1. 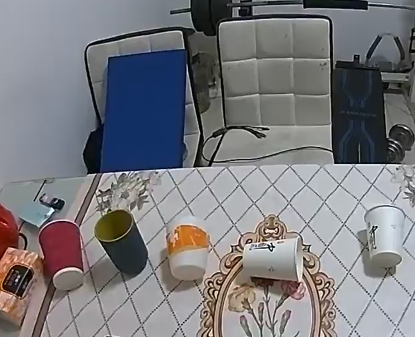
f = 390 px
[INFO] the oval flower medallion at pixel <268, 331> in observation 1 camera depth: 0.55 metres
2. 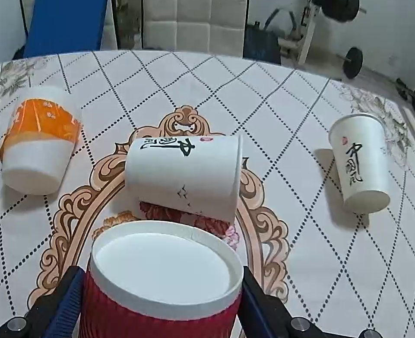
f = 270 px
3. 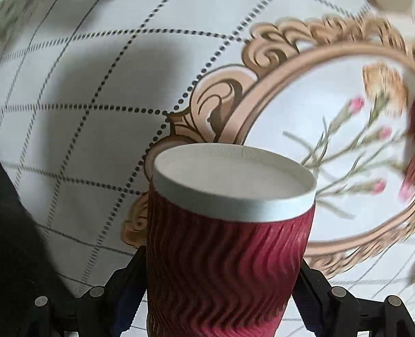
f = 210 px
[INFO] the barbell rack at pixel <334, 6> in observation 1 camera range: 1.88 metres
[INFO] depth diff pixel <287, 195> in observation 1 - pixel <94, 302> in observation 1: 0.11 metres
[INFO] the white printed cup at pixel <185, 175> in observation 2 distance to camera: 0.19 metres
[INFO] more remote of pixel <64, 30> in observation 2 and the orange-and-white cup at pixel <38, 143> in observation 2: pixel <64, 30> in observation 2
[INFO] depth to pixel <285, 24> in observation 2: 1.89 metres
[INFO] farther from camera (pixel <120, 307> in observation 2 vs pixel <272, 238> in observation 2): pixel <272, 238> in observation 2
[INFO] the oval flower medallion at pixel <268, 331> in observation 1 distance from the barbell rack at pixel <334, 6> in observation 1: 1.83 metres
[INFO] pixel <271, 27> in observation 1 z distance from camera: 1.30 metres
